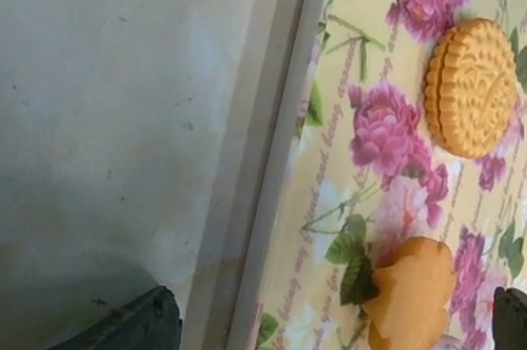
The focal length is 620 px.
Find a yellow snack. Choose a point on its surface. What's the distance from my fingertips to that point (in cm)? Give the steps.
Where the fingertips would meet: at (332, 303), depth ≈ 14.9 cm
Yellow snack: at (468, 75), depth ≈ 20.7 cm
Forward = object depth - fingertip depth = 20.7 - 14.9 = 5.8 cm
Right of the fingertips ≈ 4.5 cm
Down from the fingertips ≈ -6.8 cm
Distance = sqrt(forward^2 + right^2 + down^2) = sqrt(5.8^2 + 4.5^2 + (-6.8)^2) = 10.0 cm
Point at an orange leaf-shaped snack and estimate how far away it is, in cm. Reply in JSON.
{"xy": [409, 316], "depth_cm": 20.3}
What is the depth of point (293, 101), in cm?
16.1
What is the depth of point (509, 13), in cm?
24.5
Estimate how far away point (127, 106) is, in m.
0.135
